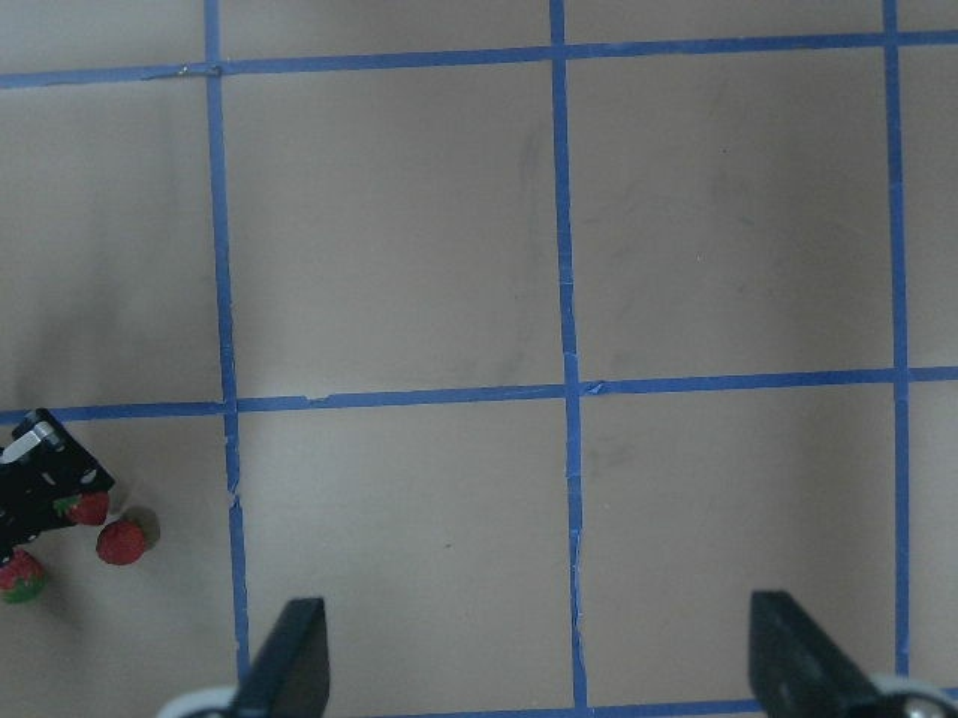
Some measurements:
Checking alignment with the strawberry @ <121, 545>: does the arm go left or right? left
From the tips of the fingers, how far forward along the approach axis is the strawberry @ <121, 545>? 305 mm
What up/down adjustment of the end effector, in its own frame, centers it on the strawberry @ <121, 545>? down: 101 mm
